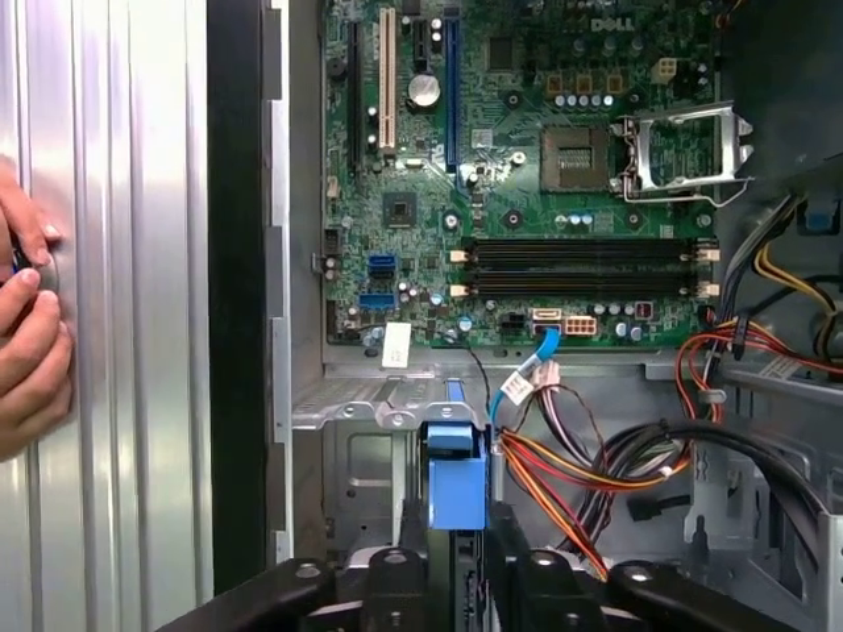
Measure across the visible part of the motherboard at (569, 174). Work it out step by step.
Real size: about 24.0 cm
Edge pixels: (324, 174), (704, 174)
Apparent size = 704 - 324 = 380 px
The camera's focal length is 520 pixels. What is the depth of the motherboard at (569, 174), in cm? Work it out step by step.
Depth = focal length * real size / apparent size = 520 * 24.0 / 380 = 32.8 cm
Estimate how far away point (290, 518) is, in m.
0.19
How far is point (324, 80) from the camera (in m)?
0.33
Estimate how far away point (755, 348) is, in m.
0.29
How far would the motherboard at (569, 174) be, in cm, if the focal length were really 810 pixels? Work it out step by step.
Depth = focal length * real size / apparent size = 810 * 24.0 / 380 = 51.2 cm
